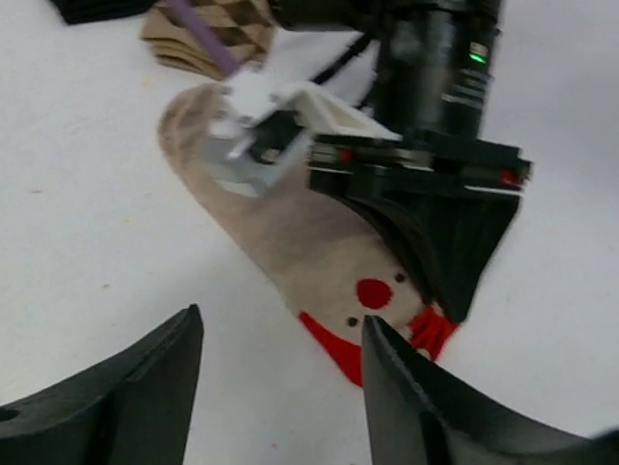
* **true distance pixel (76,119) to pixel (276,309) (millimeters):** 179
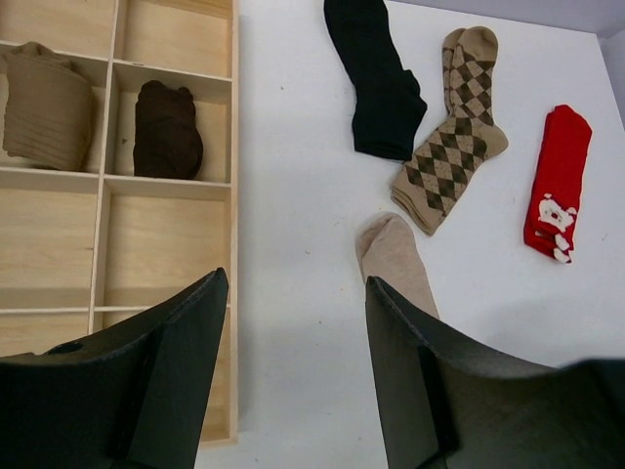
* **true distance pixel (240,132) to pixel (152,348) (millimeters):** 365
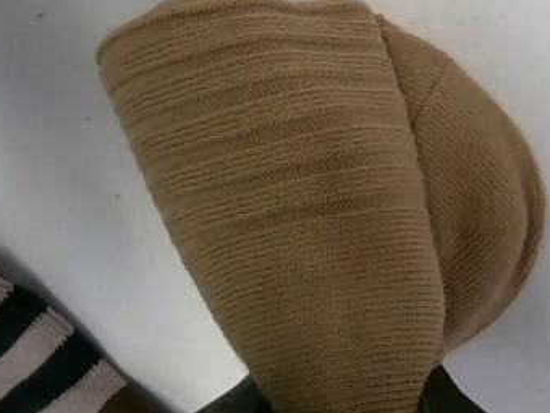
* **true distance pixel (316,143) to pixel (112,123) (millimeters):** 81
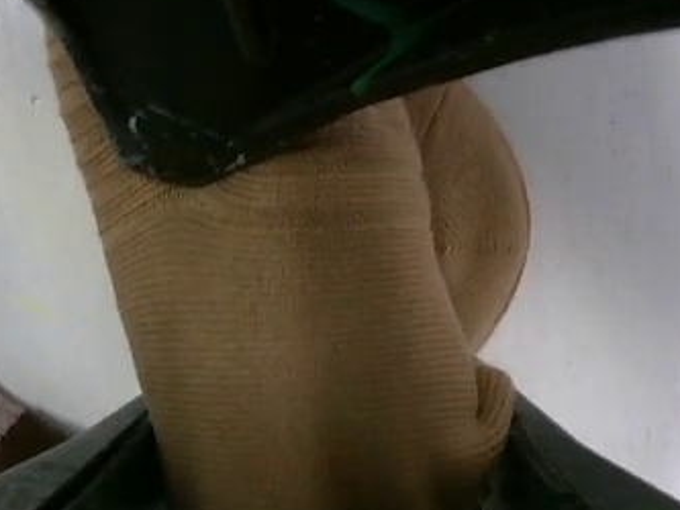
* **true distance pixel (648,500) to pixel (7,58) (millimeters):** 119
